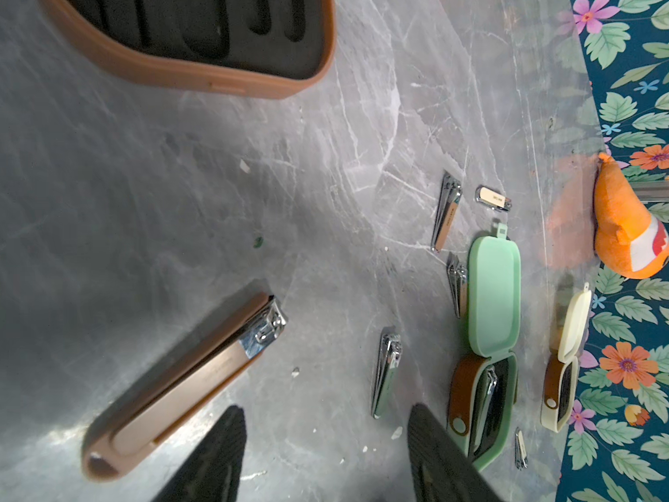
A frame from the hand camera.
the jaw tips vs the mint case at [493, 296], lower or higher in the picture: lower
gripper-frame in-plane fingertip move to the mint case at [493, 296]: right by 0.164m; down by 0.086m
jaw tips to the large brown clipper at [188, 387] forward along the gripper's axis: 0.021m
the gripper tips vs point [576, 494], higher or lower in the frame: higher
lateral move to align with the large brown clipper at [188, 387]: left by 0.058m
